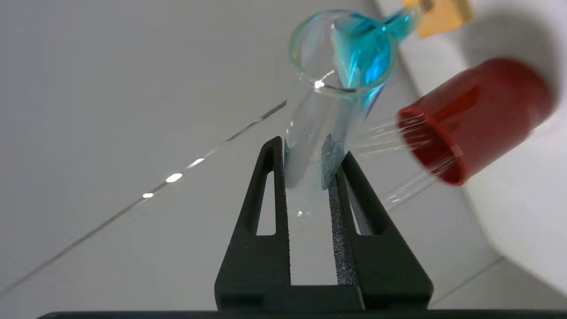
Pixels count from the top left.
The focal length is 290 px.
Straight-line distance, the point at (157, 81) to the red cup at (474, 118): 0.33 meters.
Looking at the red cup at (474, 118) and the point at (127, 215), the one further back is the point at (127, 215).
From the camera's viewpoint, the farther of the point at (450, 296) and the point at (508, 23) is the point at (450, 296).
The 3D distance between the point at (450, 296) and the point at (36, 51) comes to 0.69 meters.
